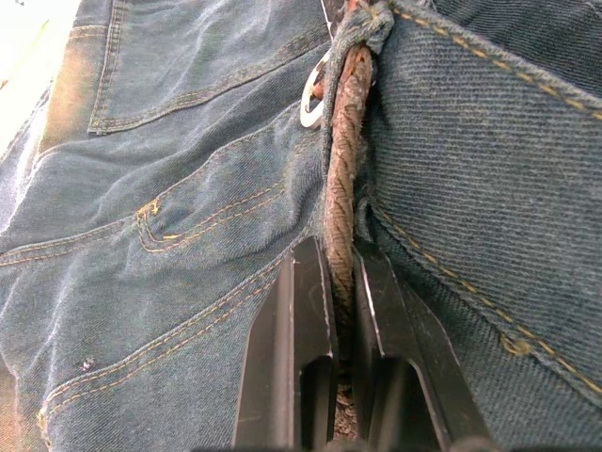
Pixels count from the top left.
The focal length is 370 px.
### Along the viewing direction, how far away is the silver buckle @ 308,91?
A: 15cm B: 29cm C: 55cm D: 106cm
A

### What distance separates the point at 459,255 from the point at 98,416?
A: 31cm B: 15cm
B

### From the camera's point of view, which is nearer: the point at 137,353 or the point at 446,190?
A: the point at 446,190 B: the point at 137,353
A

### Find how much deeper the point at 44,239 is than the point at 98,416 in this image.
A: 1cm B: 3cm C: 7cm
C

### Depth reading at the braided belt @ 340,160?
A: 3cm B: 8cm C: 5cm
B

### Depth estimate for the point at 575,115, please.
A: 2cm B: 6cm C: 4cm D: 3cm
B

